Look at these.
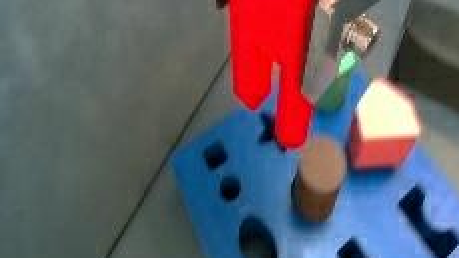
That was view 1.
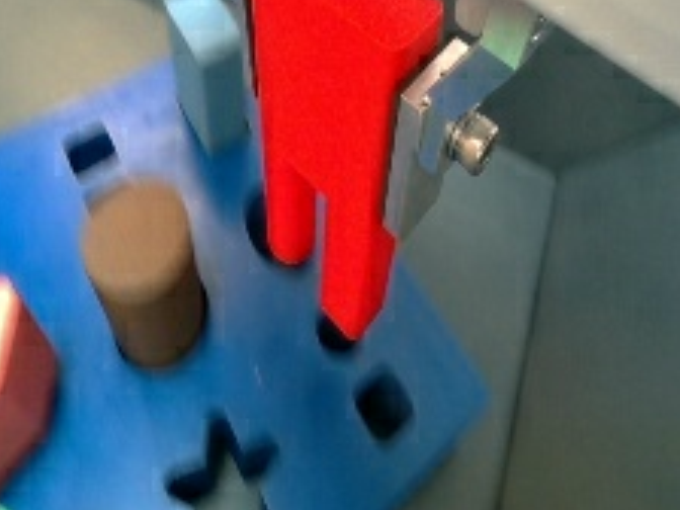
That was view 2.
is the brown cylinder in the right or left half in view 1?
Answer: right
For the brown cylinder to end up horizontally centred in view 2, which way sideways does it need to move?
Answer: right
